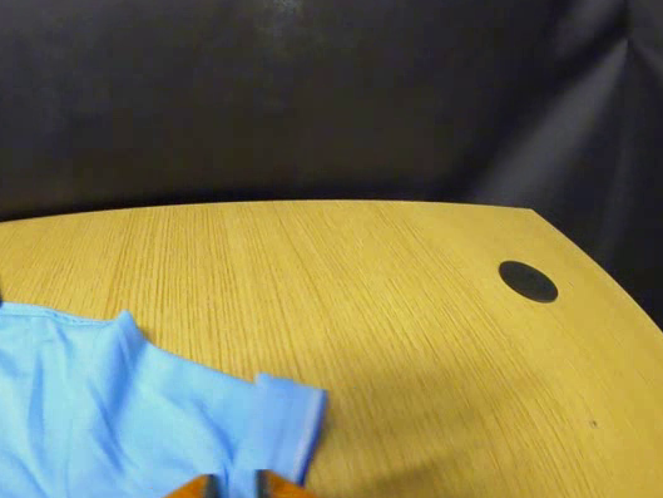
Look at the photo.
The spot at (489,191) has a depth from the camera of 19.0 inches.
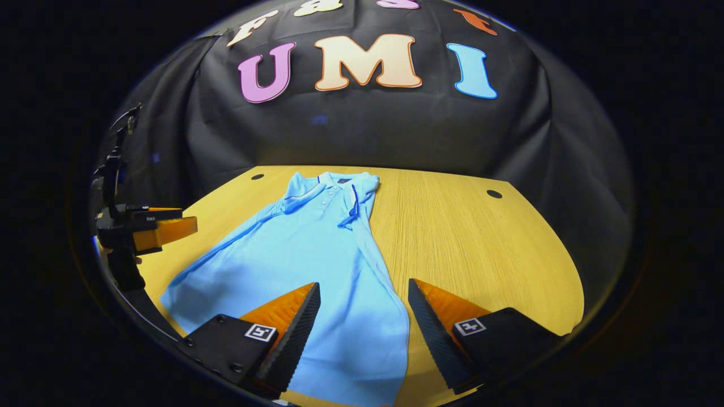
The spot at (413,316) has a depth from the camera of 7.3 inches.
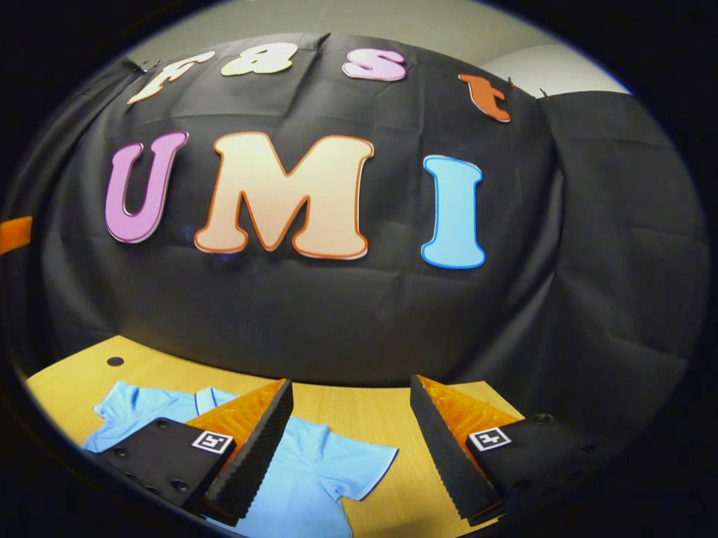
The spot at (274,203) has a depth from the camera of 17.3 inches.
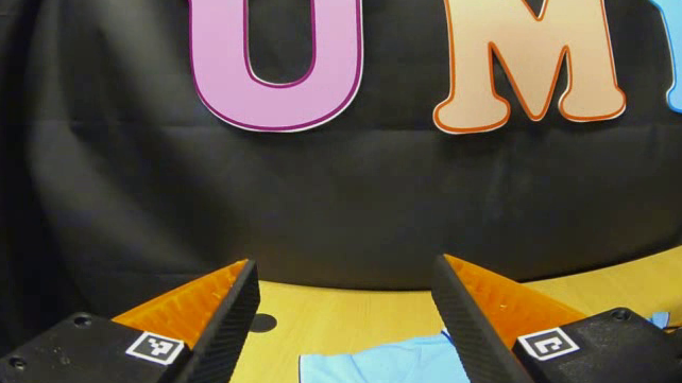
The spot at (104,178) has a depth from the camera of 20.4 inches.
